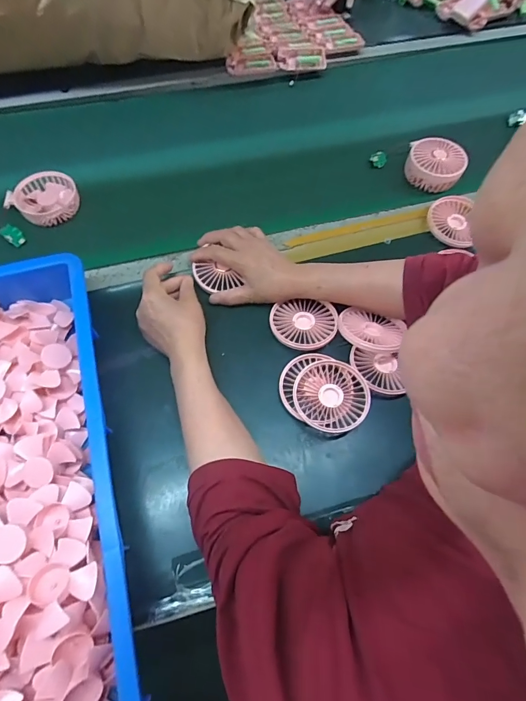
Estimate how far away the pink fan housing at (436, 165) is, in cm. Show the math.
Edges: (404, 164), (468, 164)
Real span ~ 10.4 cm
Span in the image = 468 - 404 = 64 px
Focal length ~ 390 px
Depth = focal length * real span / span in the image = 390 * 10.4 / 64 = 63.4 cm
